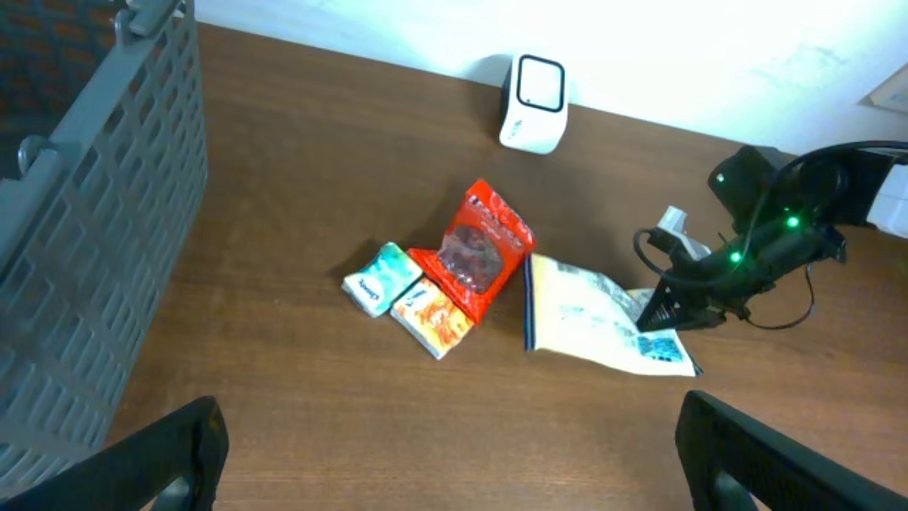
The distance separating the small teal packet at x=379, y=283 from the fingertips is 0.399 metres.
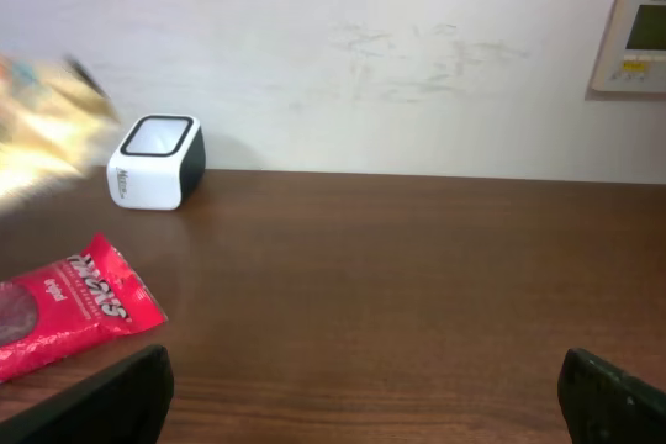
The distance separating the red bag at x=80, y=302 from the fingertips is 0.312 metres.
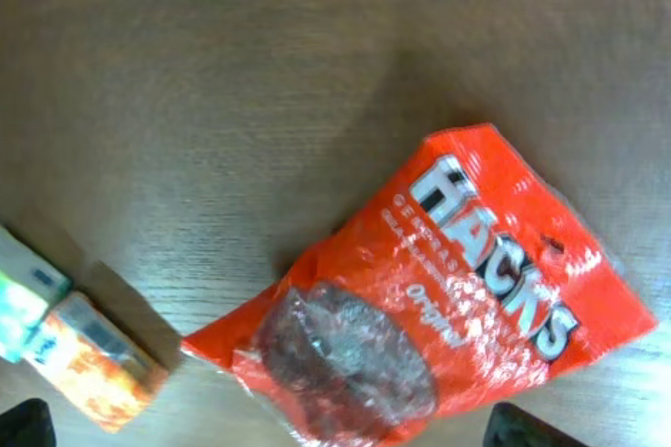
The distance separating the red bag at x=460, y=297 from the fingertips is 0.100 metres.
